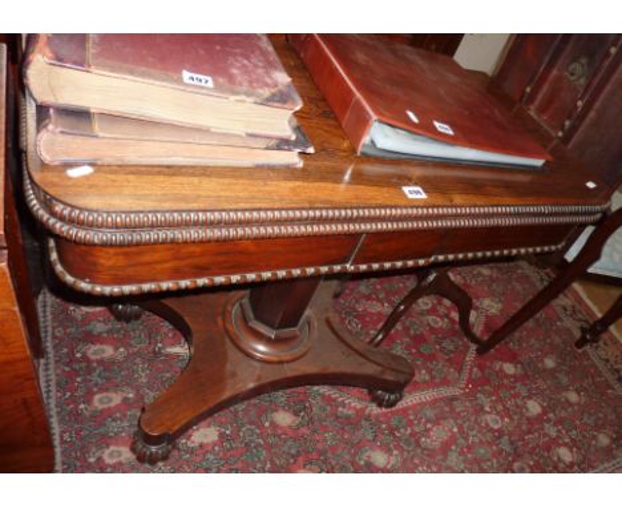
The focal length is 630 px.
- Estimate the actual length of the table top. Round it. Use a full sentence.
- The longest side of the table top is approximately 35 in.
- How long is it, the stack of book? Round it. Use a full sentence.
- The real-world length of the stack of book comes to approximately 14 in.
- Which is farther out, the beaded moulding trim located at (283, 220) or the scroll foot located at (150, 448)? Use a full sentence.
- When the beaded moulding trim located at (283, 220) and the scroll foot located at (150, 448) are compared by camera distance, the farther is the scroll foot.
